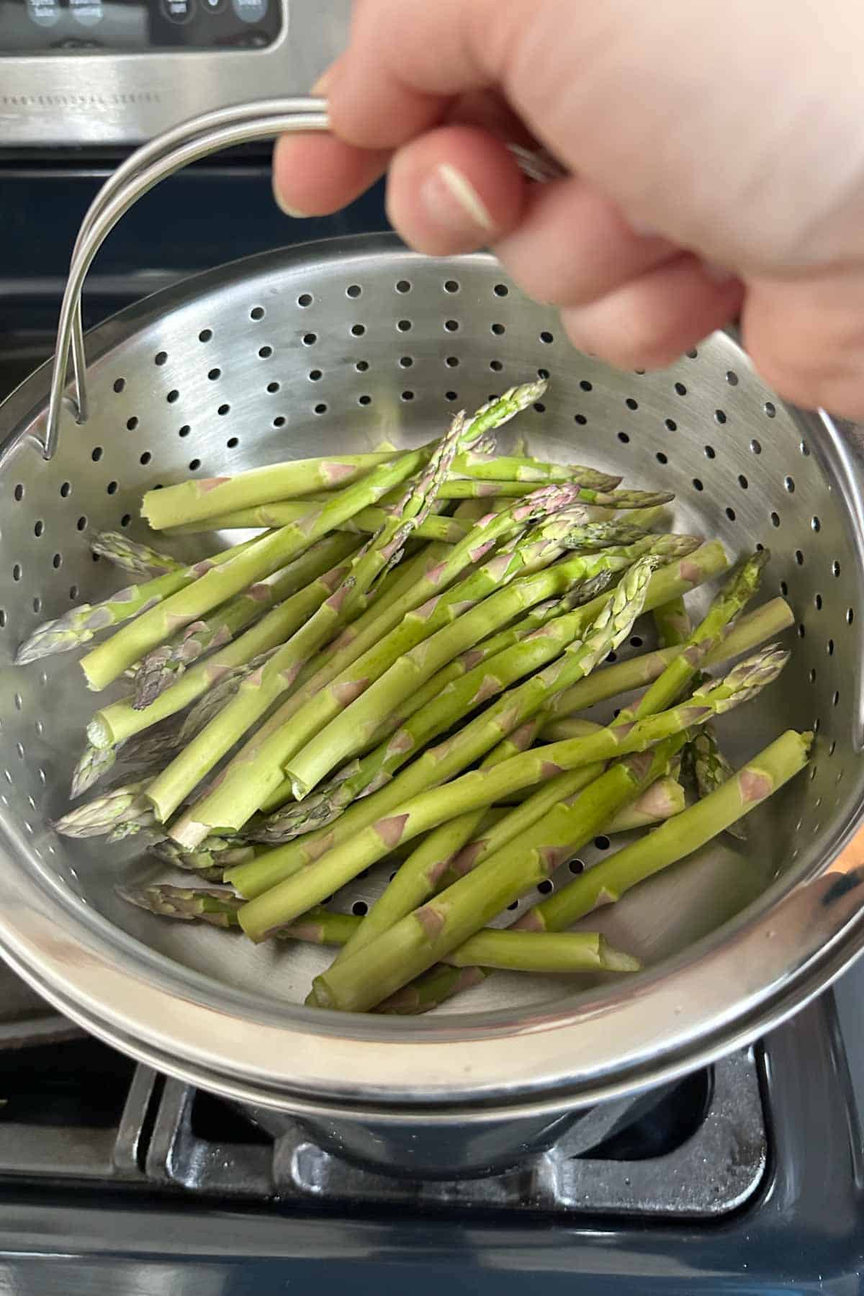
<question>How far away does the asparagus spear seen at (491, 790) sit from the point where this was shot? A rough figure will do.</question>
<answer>13 inches</answer>
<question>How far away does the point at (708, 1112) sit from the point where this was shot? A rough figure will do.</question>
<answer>12 inches</answer>
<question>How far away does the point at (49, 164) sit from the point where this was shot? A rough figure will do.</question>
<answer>15 inches</answer>
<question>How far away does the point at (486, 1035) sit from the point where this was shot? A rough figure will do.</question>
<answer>9 inches</answer>
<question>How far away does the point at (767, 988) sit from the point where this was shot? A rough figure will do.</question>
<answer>9 inches</answer>
